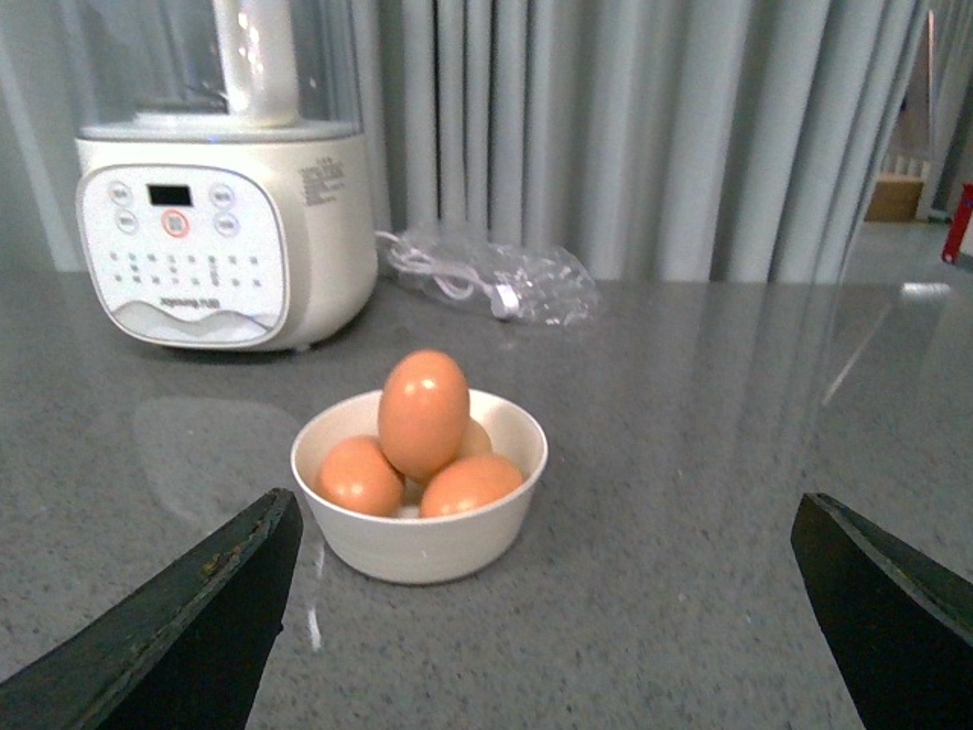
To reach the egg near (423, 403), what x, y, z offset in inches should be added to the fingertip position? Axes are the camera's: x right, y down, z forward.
[-1.4, -0.3, 6.7]

